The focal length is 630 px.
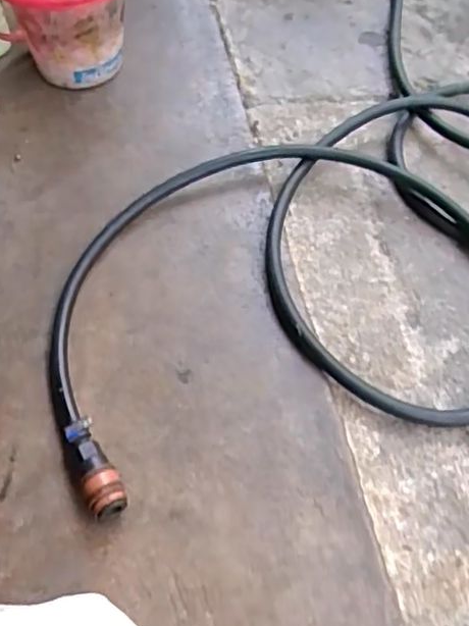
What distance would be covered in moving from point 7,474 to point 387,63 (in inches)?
25.02

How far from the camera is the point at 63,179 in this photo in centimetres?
62.2

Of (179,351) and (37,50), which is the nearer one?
(179,351)

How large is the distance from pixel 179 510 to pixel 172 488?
16mm

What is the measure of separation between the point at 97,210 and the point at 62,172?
66 millimetres

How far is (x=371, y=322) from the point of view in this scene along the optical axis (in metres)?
0.57

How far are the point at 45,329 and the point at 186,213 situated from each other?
17.8cm

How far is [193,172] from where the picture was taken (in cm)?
60.6

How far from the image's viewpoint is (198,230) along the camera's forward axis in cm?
60.0

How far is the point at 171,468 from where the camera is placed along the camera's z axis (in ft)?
1.58

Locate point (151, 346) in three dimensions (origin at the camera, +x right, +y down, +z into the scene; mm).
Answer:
(-71, 27, 532)

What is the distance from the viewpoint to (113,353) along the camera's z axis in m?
0.52

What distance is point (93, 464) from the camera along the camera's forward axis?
45.9 centimetres

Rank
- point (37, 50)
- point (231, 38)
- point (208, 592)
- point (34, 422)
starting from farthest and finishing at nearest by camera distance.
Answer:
point (231, 38) → point (37, 50) → point (34, 422) → point (208, 592)

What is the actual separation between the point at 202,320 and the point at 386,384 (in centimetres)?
16.2

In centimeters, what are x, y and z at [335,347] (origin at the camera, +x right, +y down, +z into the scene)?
(8.5, 2.8, 54.8)

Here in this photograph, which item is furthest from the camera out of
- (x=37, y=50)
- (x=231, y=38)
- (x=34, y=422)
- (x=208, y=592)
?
(x=231, y=38)

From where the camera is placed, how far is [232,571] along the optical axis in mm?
452

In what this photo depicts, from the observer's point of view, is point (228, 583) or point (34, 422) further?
point (34, 422)

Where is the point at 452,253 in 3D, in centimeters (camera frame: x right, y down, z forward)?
(21.0, -5.9, 62.2)

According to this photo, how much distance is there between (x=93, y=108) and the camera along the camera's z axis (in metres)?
0.68

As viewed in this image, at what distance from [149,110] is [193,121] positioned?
0.175 feet

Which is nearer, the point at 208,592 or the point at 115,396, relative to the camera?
the point at 208,592
